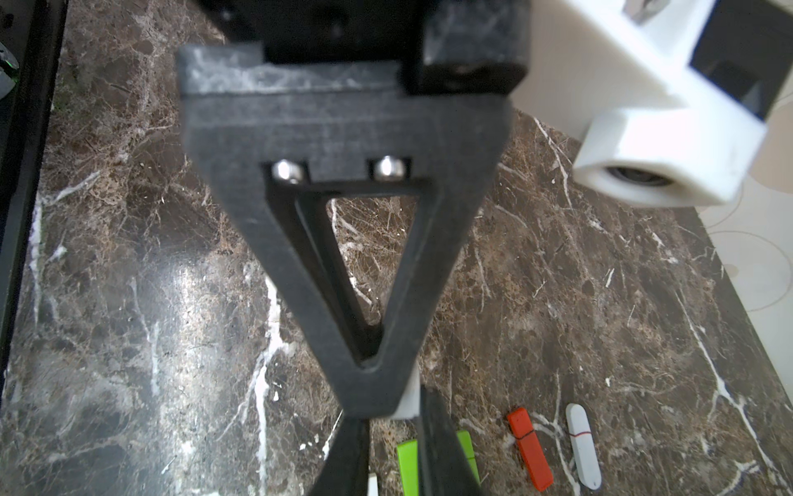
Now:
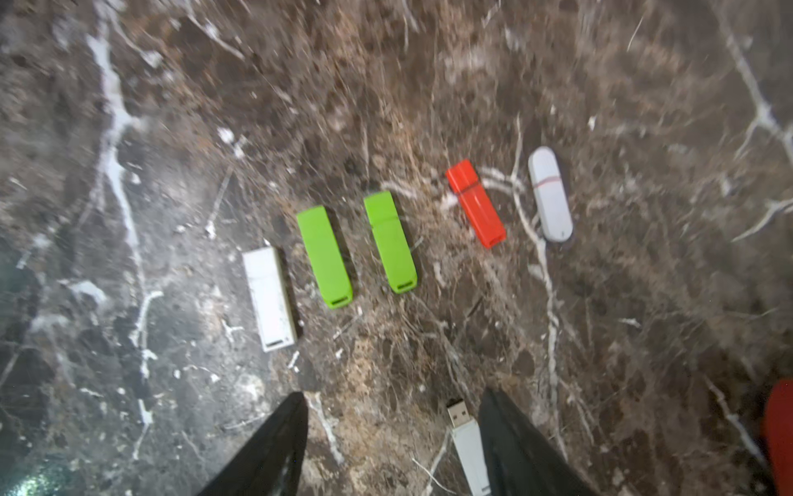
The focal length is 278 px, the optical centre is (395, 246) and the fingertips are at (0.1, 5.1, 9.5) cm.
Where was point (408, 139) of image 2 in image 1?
[481, 382]
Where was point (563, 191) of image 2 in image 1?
[593, 444]
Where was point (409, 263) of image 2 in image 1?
out of view
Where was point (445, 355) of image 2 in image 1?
out of view
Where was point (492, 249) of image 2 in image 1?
[541, 490]
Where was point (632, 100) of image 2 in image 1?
[634, 366]
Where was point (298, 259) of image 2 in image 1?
[391, 486]
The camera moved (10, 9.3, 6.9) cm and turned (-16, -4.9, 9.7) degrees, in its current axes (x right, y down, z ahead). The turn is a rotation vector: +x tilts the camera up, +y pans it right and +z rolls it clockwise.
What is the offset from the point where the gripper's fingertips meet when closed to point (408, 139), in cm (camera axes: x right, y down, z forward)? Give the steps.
Match in image 1: (481, 382)
Lens distortion: small, but non-square pixels can throw off triangulation
Depth by eye: about 18.8 cm
Right of the camera: about 0.9 cm
Down from the camera: about -6.8 cm
Offset = (right, down, depth) - fingertips = (0.9, -6.8, 18.8) - (0.1, 5.1, 9.5) = (0.8, -11.9, 9.3) cm
Between the fingers? no
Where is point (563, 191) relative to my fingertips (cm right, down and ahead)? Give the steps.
Match in image 1: (593, 444)
Lens distortion: small, but non-square pixels can throw off triangulation
Depth by eye: about 18.9 cm
Right of the camera: about 11.5 cm
Down from the camera: about -3.5 cm
Offset = (right, down, depth) - fingertips = (11.5, -3.5, 18.9) - (0.1, 5.1, 9.5) = (11.4, -8.6, 9.4) cm
Between the fingers? no
